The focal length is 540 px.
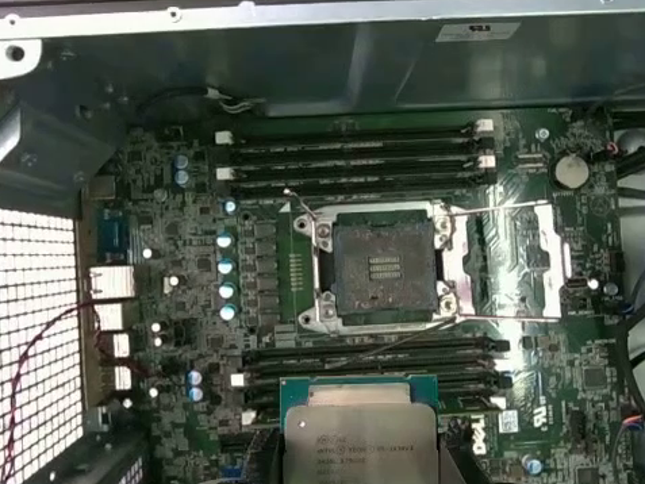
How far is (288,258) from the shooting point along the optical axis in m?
0.316

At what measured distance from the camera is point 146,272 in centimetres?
31.3

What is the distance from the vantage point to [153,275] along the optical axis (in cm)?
31.4

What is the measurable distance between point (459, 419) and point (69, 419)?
20.6 cm

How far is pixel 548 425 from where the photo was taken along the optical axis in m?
0.314

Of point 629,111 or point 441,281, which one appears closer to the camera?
point 441,281

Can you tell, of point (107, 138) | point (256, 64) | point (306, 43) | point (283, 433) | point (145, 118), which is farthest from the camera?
point (145, 118)

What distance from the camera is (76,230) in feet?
0.913

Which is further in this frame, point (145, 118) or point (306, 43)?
point (145, 118)

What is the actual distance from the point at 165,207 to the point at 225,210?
36 mm

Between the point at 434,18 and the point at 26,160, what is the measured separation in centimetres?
15.6

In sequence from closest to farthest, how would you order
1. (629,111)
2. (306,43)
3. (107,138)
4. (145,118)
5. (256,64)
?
1. (306,43)
2. (256,64)
3. (107,138)
4. (145,118)
5. (629,111)

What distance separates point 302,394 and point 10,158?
0.427ft

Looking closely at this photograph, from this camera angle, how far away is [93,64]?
0.709 ft

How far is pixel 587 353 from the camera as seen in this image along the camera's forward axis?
0.316 m

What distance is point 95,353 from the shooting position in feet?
0.949

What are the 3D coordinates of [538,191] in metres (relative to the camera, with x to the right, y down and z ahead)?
(0.129, -0.030, 0.318)

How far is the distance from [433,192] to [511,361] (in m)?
0.110

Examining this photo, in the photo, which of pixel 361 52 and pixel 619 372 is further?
pixel 619 372

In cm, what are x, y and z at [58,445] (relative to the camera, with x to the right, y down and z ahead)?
(-12.2, 9.4, 24.7)

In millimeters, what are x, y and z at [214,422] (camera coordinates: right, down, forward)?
(-63, 105, 313)

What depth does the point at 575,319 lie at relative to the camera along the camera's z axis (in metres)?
0.317

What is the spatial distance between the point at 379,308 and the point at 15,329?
18.4 cm
